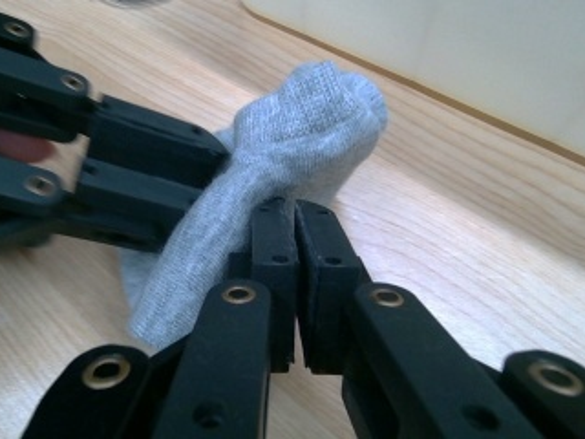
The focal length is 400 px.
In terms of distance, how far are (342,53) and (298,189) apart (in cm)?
11.5

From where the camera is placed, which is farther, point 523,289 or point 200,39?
point 200,39

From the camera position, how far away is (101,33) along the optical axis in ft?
0.664

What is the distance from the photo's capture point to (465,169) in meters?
0.156

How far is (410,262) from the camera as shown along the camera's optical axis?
0.136 m

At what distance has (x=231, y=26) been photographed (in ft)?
0.663

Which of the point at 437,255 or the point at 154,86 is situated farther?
the point at 154,86

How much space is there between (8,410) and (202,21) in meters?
0.191

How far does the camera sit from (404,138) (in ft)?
0.536

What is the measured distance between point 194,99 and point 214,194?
100 mm

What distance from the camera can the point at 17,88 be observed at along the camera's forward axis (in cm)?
9.5

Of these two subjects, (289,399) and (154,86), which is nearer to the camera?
(289,399)

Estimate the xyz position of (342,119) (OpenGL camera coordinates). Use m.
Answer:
(0.011, 0.022, -0.088)

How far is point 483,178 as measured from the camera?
0.153m

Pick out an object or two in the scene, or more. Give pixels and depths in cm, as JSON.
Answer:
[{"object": "sock", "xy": [300, 119], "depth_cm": 8.7}]

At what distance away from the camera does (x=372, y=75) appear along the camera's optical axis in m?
0.182

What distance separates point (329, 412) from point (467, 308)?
0.175ft

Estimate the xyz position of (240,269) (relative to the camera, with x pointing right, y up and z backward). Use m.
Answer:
(-0.011, -0.011, -0.083)
